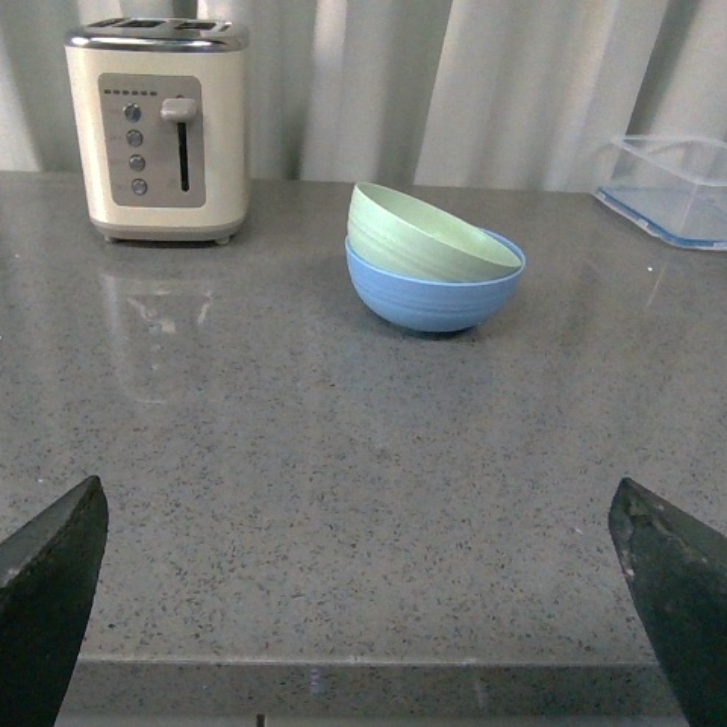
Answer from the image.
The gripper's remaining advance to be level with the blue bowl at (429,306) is 0.305m.
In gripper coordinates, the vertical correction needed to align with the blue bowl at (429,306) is 0.099m down.
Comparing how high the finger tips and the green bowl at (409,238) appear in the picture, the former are lower.
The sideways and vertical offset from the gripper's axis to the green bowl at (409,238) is 0.066m right and 0.053m down.
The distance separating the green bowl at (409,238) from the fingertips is 0.322m.
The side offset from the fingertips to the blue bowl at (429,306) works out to 0.083m right.
